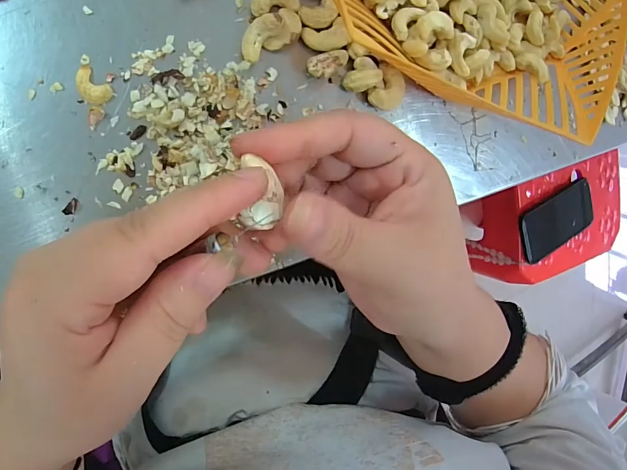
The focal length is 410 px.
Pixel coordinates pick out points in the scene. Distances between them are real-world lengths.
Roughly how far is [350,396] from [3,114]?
28.6 centimetres

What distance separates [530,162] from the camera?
26.1 centimetres

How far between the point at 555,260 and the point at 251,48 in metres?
0.583

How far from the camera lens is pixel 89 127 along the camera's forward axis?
7.56 inches

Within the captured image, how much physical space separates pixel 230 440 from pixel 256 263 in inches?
4.98

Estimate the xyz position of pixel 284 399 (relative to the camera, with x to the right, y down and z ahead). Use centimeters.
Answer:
(-1.7, 10.8, 25.2)

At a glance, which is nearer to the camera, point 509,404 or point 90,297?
point 90,297

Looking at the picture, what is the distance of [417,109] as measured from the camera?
233 mm

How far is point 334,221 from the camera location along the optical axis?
0.125m

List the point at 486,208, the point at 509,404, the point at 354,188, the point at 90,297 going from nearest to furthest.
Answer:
the point at 90,297
the point at 354,188
the point at 509,404
the point at 486,208

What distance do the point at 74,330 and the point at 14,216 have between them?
0.147 meters

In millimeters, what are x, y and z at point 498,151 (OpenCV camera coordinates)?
(128, -58, 253)

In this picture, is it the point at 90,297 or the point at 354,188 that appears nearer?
the point at 90,297

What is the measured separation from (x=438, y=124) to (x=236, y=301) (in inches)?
8.25

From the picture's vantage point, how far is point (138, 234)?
10.0cm

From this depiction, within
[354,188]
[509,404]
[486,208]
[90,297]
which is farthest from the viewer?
[486,208]

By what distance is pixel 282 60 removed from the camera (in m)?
0.211

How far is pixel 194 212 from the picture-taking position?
0.107 m

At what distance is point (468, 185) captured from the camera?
0.828 feet

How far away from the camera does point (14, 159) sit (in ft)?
0.599

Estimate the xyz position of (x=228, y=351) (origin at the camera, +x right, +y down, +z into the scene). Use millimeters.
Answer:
(-60, 83, 278)

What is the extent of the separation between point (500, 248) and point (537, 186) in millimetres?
110
